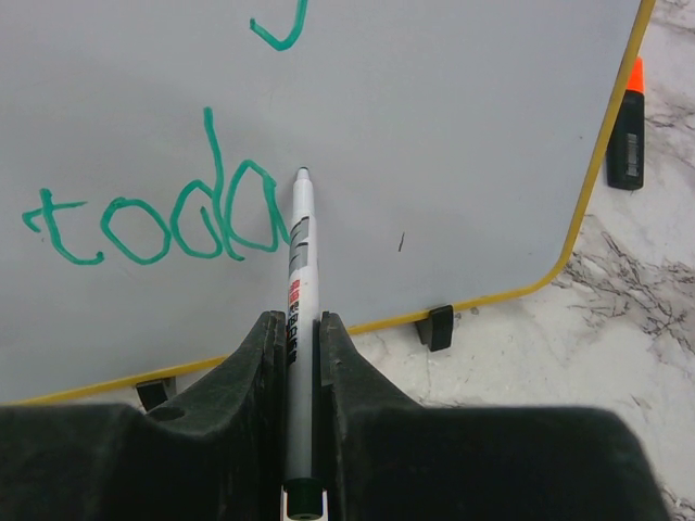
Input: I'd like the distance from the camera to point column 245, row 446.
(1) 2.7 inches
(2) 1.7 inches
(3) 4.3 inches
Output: 1
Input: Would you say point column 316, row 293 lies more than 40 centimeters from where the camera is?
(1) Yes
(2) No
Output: 2
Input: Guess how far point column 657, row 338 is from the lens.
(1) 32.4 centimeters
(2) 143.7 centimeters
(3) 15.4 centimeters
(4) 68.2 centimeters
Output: 1
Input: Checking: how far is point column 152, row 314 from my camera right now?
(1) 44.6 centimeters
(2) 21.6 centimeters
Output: 2
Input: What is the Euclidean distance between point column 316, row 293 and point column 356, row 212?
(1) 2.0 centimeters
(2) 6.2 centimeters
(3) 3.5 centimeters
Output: 2
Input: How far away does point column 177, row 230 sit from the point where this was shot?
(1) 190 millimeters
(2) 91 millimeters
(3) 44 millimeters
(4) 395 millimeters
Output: 1
